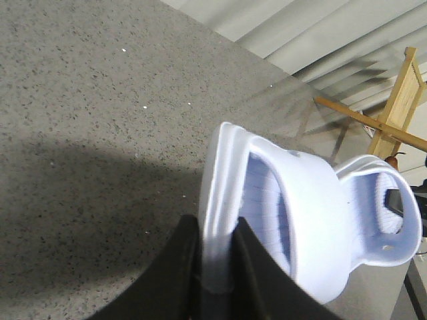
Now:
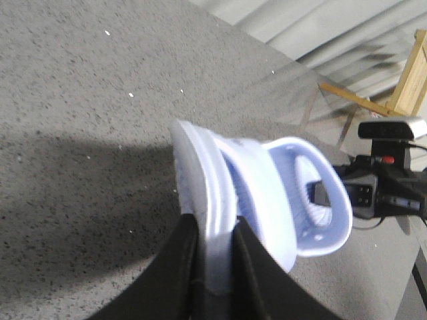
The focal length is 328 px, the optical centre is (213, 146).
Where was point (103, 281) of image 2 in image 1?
[124, 276]
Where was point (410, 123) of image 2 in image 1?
moved
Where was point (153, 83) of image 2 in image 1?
[164, 96]
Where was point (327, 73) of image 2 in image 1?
[321, 87]
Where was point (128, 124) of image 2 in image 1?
[143, 134]
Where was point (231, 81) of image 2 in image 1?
[233, 95]
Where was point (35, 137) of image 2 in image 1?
[64, 144]
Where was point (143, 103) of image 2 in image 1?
[155, 114]
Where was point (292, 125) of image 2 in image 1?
[289, 137]
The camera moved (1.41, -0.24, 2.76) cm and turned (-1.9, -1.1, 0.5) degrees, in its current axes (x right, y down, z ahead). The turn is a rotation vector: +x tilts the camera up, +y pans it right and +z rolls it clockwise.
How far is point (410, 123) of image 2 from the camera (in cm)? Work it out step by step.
In image 1: it moved, so can't triangulate
Depth ~ 36.7 cm
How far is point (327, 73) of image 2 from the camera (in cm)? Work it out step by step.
In image 1: (321, 87)
Lens distortion: small
With the camera's turn undone = (321, 87) rotated by (1.9, 1.1, -0.5) degrees = (328, 74)
Parallax in x = 328 - 327 = 1 px, too small to triangulate
Depth ~ 102.9 cm
